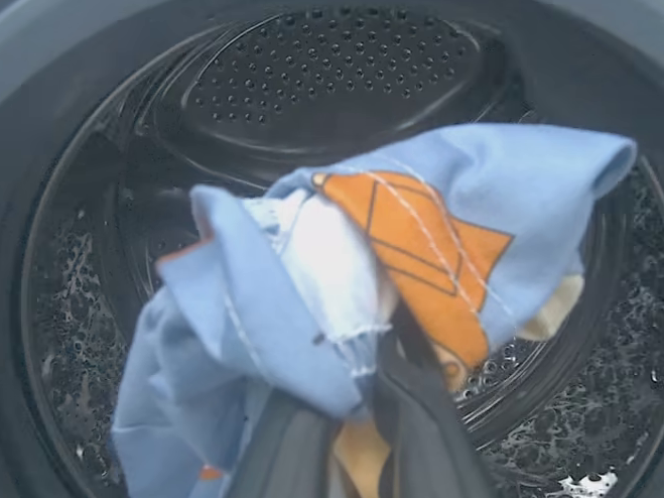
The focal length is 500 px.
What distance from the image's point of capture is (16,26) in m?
0.120

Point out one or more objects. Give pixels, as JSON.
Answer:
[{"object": "clothes", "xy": [435, 215]}]

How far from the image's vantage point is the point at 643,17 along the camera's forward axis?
100mm

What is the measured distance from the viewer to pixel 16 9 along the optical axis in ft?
0.382

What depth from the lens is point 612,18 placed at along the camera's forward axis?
0.103m
